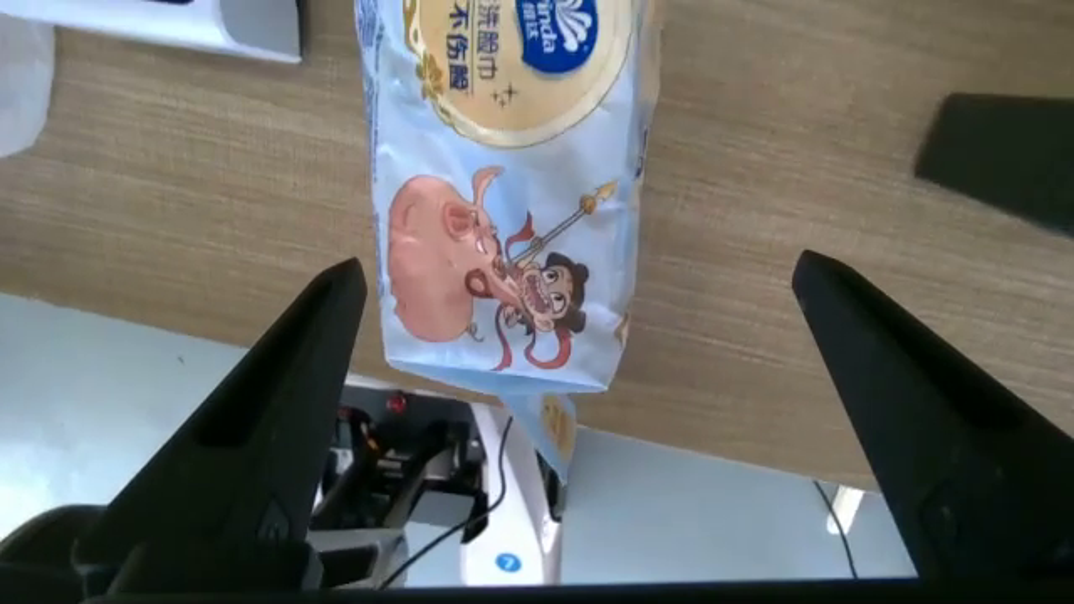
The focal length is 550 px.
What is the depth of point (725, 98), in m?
0.217
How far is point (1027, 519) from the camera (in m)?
0.063
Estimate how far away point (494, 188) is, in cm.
13.8
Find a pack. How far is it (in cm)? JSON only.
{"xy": [502, 185], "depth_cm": 13.7}
